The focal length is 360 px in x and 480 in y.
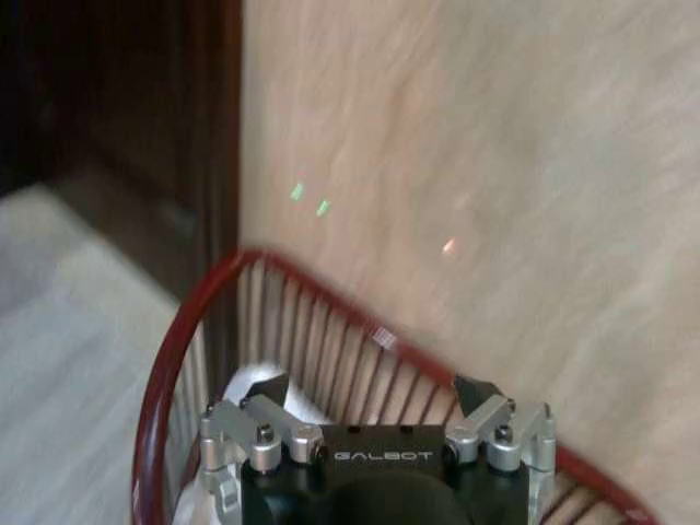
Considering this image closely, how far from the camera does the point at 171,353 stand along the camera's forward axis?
0.893 ft

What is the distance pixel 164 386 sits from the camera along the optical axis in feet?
0.840

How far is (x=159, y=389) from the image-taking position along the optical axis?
0.253 metres
